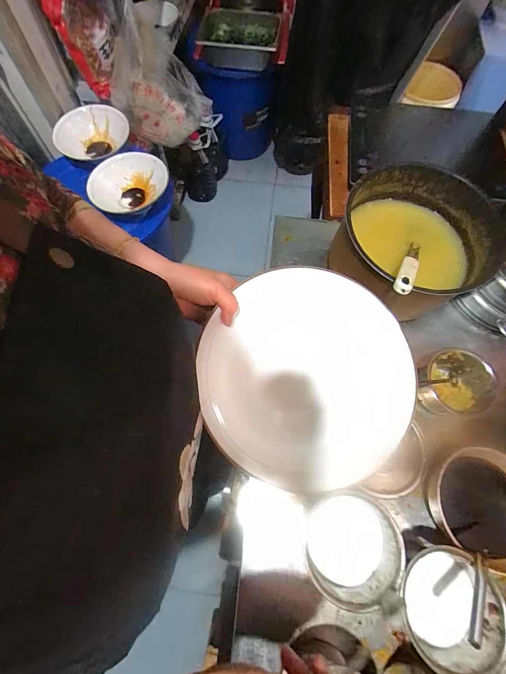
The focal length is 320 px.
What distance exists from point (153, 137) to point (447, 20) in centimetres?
109.8

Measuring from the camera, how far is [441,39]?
3.696 feet

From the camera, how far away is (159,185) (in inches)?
38.72

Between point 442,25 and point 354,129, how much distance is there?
2.682ft

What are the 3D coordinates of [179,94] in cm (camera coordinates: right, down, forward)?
(-24.0, -79.1, 98.2)

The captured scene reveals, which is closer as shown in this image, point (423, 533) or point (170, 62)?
point (423, 533)

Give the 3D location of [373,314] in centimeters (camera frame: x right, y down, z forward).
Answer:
(14.4, -3.0, 39.0)

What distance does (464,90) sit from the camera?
1356 millimetres

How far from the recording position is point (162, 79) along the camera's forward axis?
3.042ft

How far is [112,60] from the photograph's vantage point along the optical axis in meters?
0.932

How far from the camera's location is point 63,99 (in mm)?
987

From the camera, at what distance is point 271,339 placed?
41.8 cm

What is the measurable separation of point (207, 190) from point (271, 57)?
58.6cm

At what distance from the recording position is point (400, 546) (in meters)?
0.401

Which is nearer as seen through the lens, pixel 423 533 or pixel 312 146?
pixel 423 533

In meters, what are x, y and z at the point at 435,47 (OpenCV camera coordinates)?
(0.688, -1.099, 1.167)

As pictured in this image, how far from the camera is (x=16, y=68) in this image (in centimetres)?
87.2

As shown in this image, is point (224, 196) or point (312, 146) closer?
point (312, 146)

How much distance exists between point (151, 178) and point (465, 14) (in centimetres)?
124.1

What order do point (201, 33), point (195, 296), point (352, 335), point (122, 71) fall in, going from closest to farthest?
point (195, 296), point (352, 335), point (122, 71), point (201, 33)

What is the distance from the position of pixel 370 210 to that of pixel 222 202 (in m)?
1.271

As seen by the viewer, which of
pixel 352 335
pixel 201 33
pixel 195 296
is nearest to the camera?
pixel 195 296

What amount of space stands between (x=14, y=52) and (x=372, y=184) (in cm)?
109.1
